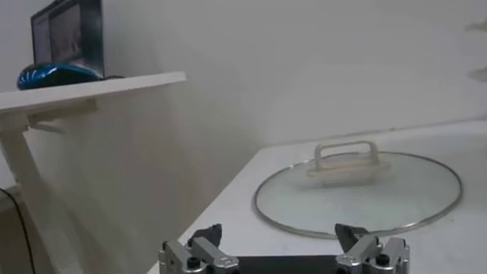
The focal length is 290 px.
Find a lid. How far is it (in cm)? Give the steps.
Location: (386, 192)
Edges: (256, 192), (461, 185)
Span in the image = √((461 − 256)² + (192 − 185)²) = 205 px
True span ≈ 28.2 cm
Depth = focal length × true span / span in the image = 290 × 28.2 / 205 = 39.9 cm
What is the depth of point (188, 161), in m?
0.840
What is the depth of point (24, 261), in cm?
107.3
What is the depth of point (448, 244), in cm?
26.1
